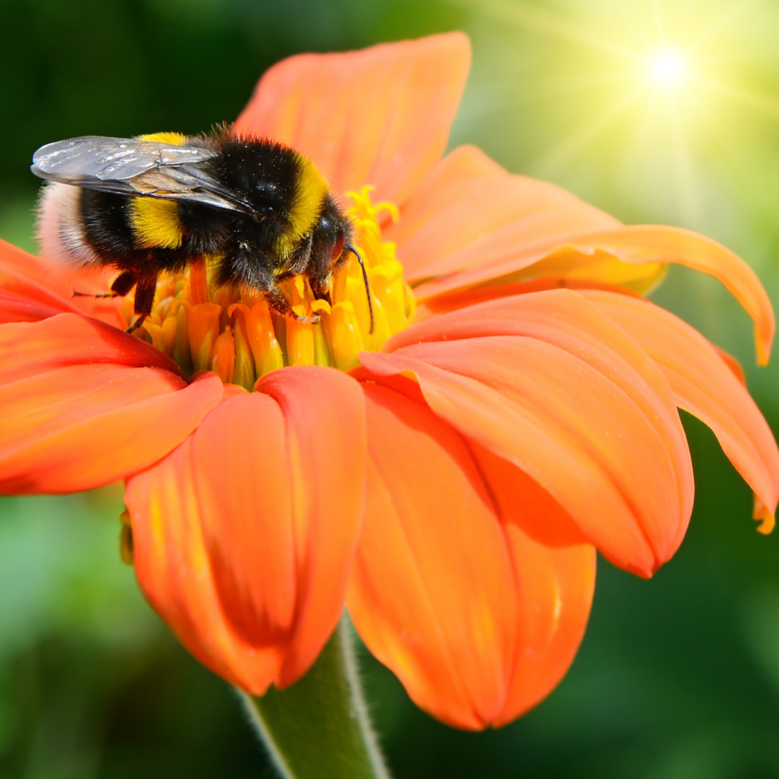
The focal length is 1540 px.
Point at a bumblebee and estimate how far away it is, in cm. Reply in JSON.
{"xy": [192, 213], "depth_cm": 8.7}
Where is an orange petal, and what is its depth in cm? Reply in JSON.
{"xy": [432, 566], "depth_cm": 7.2}
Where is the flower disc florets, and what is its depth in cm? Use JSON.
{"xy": [271, 333], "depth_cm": 8.7}
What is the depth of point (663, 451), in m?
0.076
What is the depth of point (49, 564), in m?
0.119
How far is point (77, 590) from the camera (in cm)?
11.8
